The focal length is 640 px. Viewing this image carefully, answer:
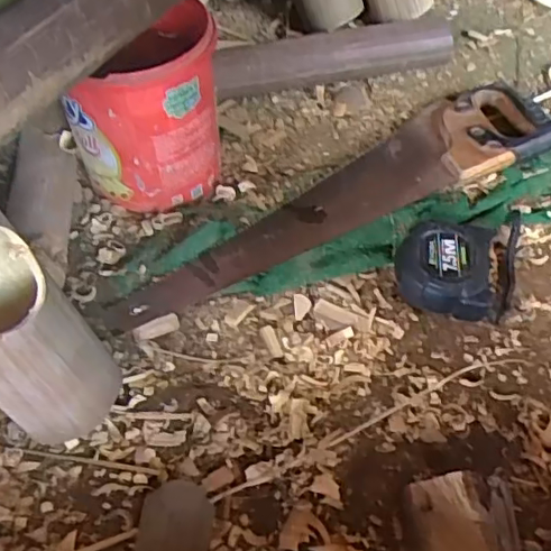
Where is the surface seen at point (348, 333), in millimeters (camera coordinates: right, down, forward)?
(61, 49, 540)

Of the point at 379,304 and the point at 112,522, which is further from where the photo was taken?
the point at 379,304

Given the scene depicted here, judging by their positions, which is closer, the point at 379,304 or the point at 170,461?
the point at 170,461

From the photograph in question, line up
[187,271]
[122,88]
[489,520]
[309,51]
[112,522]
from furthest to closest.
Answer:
[309,51] → [187,271] → [122,88] → [112,522] → [489,520]

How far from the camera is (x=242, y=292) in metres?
0.56

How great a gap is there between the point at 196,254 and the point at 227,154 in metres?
0.15

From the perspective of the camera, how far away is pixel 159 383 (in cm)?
51.4

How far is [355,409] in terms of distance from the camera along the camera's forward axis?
506mm

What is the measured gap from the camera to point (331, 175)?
63.9 centimetres

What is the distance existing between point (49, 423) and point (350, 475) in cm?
21.4

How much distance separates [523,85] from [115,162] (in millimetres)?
494

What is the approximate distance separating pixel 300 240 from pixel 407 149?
174 millimetres

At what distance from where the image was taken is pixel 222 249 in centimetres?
56.3

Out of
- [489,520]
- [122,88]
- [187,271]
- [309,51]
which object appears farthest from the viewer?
[309,51]

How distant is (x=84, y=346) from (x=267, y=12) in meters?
0.57

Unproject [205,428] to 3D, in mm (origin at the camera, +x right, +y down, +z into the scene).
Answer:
(-53, 116, 491)

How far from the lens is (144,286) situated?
0.54 meters

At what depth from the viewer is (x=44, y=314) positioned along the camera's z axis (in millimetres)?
410

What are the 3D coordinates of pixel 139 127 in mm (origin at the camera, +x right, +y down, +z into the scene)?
(-110, -121, 528)

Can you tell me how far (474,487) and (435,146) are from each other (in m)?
0.36

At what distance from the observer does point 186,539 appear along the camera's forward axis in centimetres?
43.5

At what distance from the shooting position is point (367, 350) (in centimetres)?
53.3
